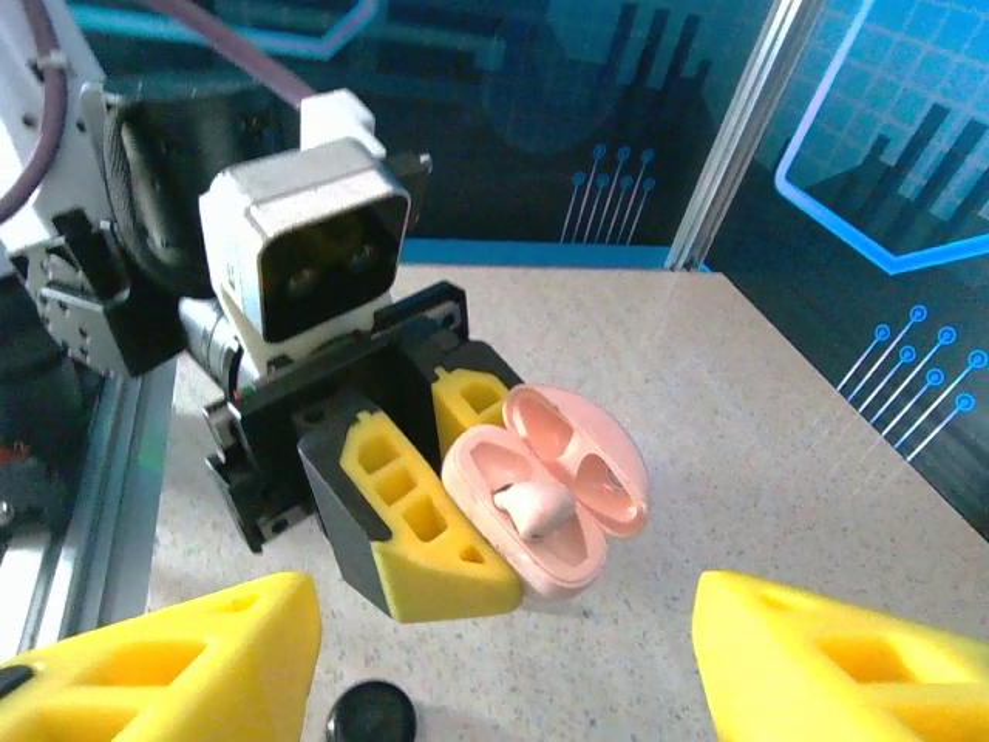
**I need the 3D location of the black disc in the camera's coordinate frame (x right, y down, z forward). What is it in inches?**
(-2.7, 7.4, 13.1)

